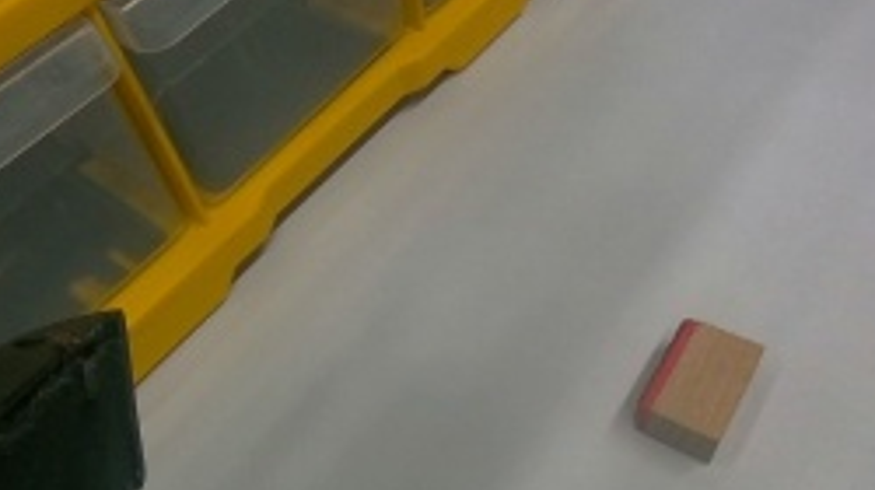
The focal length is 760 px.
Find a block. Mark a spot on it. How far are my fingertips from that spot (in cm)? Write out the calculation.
Where the fingertips would meet: pixel (506, 365), depth ~ 11.4 cm
Block: pixel (705, 386), depth ~ 21.5 cm
Forward = object depth - fingertip depth = 21.5 - 11.4 = 10.1 cm
Right of the fingertips ~ 6.5 cm
Down from the fingertips ~ 1.3 cm
Distance = sqrt(forward**2 + right**2 + down**2) = sqrt(10.1**2 + 6.5**2 + 1.3**2) = 12.1 cm
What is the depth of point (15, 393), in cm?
6.9
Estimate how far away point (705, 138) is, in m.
0.290
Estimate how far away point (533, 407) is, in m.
0.234
